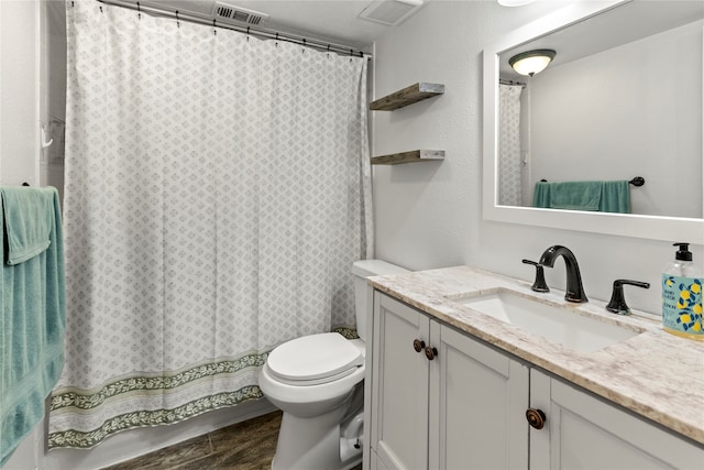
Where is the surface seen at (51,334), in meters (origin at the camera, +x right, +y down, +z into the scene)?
(-1.09, 0.36, 1.25)

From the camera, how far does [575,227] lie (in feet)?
3.67

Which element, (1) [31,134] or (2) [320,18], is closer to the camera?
(1) [31,134]

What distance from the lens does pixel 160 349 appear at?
173 cm

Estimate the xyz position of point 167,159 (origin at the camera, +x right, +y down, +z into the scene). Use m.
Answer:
(-0.93, -0.38, 1.75)

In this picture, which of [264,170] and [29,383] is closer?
[29,383]

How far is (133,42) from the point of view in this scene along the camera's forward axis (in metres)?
1.67

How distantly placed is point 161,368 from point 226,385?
350 millimetres

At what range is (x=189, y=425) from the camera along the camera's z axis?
188 centimetres

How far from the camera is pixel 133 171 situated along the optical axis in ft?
5.59

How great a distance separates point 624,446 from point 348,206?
1.82m

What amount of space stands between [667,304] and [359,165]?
172cm

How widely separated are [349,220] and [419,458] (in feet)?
4.72

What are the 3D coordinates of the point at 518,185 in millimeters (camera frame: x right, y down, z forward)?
(637, -189, 1326)

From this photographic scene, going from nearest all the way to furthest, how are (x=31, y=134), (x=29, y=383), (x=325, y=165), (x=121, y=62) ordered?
1. (x=29, y=383)
2. (x=31, y=134)
3. (x=121, y=62)
4. (x=325, y=165)

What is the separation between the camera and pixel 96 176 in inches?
63.4

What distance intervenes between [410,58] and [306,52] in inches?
24.4

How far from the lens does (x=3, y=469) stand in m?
1.22

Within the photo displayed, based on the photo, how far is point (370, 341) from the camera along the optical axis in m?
1.34

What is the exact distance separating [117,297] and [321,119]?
1.45m

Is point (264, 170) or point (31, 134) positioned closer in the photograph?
point (31, 134)

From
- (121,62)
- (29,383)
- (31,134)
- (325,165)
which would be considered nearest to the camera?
(29,383)

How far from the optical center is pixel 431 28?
1.75 m
